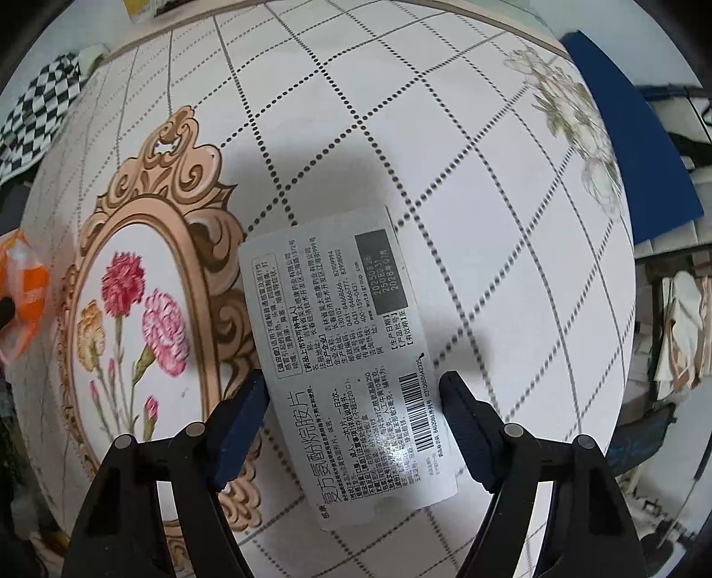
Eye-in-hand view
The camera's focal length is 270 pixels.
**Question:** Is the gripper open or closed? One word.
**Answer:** Open

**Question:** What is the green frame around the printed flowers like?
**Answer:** The frame isn't green; it's a bronze-brown, ornate oval with scrollwork.

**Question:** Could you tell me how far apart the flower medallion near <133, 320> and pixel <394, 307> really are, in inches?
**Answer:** 5.3 inches

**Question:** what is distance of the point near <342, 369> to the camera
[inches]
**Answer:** 4.0 inches

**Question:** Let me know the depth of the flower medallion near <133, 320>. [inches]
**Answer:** 4.4 inches

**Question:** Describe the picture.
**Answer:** Two black gripper fingers are around a white package covered in printed text and a barcode, on a white tablecloth with a dotted diamond pattern and a framed flower print.

